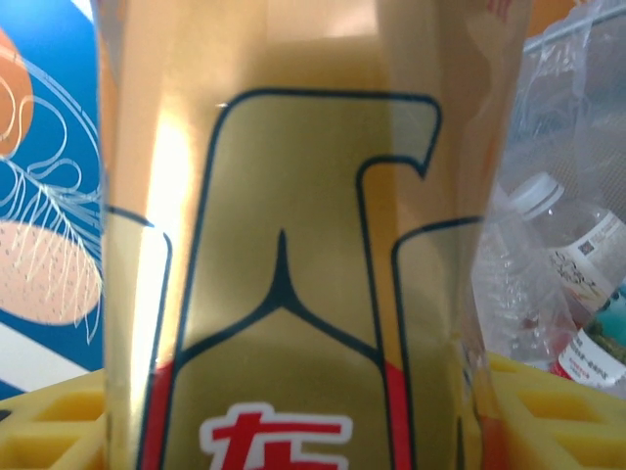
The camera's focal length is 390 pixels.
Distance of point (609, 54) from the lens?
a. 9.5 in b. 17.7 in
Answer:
a.
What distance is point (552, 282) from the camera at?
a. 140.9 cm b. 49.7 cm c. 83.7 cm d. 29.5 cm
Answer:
d.
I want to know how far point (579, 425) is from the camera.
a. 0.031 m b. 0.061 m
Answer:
b.
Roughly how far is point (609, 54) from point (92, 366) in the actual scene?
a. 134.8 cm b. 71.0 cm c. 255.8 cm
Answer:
b.
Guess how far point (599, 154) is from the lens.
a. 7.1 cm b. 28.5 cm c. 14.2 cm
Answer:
b.
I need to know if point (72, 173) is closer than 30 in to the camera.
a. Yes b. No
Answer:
a.
